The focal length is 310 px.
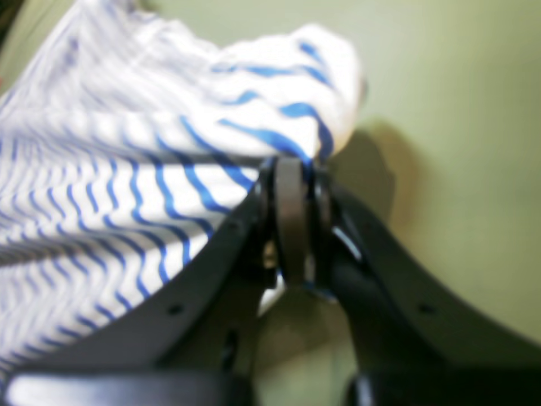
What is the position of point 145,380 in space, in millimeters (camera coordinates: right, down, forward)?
(-15, 22, 40)

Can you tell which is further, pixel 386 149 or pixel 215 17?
pixel 215 17

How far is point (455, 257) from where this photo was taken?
13.1 cm

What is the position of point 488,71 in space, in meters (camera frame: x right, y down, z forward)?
(0.106, -0.064, 0.139)

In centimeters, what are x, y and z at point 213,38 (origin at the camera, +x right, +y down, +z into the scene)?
(-4.3, -12.9, 24.8)

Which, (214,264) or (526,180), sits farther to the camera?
(526,180)

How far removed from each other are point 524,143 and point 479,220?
0.04 metres

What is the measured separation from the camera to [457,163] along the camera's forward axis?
5.46 inches

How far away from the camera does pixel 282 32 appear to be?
0.21 metres

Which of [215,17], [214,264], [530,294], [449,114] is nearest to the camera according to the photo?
[214,264]

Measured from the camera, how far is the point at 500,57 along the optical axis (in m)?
0.14

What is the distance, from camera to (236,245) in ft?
0.26

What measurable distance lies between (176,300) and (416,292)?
0.05 meters

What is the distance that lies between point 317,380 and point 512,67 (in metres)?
0.18

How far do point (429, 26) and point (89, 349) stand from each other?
198 mm

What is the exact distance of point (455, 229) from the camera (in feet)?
0.44

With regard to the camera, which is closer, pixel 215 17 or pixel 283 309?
pixel 283 309

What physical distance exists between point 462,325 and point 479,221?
0.10m

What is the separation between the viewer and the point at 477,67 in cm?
14.3

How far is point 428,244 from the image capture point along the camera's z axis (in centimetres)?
13.8

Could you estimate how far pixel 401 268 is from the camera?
0.07 meters

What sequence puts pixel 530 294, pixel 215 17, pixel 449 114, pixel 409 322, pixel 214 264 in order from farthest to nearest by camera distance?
pixel 215 17 → pixel 449 114 → pixel 530 294 → pixel 214 264 → pixel 409 322

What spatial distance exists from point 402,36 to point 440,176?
0.09 meters
